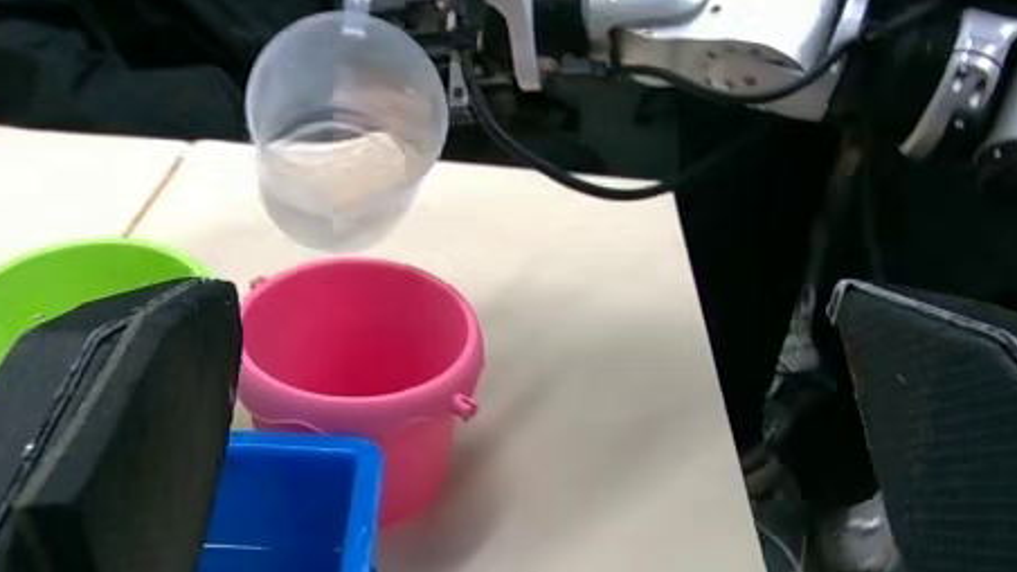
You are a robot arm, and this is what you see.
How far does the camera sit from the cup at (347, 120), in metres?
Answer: 0.411
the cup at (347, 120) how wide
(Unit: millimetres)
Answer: 99
